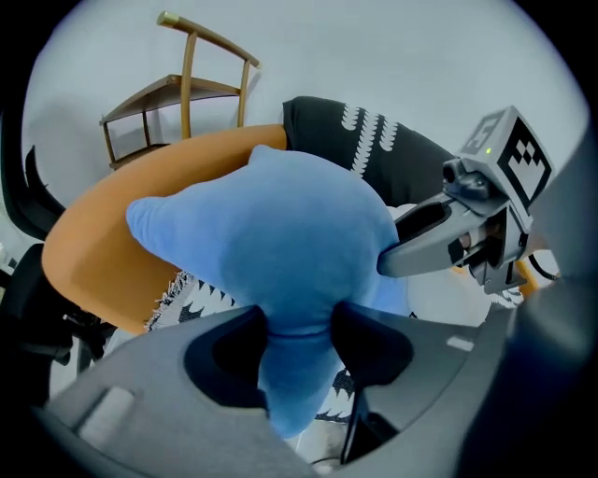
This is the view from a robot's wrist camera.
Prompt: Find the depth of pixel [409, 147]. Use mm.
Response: Somewhere near 334 mm.

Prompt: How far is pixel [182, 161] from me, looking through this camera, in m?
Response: Close to 0.134 m.

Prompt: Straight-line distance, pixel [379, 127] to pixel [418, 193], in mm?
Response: About 250 mm.

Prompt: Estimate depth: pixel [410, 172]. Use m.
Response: It's about 0.364 m away.

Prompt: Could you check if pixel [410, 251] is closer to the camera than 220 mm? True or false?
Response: True.

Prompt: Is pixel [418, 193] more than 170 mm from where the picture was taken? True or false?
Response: True.

